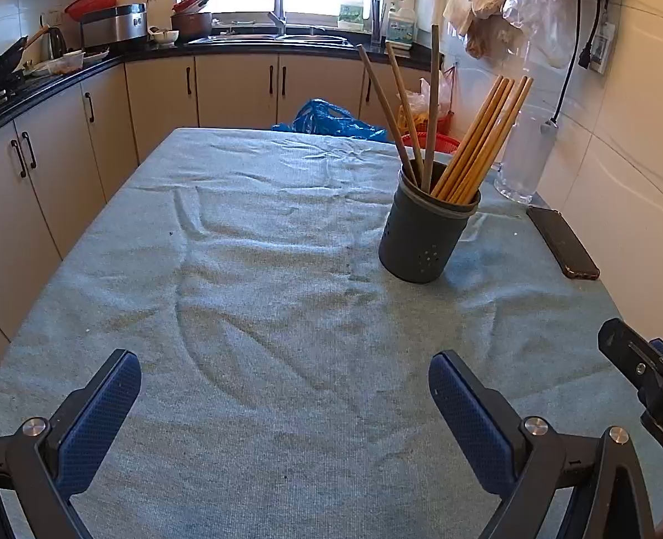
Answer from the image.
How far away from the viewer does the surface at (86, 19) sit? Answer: 0.917 m
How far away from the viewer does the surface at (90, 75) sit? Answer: 0.910 m
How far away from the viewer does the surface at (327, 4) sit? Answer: 1.520 m
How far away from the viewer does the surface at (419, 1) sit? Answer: 1.314 m
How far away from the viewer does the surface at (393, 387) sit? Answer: 0.255 m
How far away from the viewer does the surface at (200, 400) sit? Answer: 0.220 m
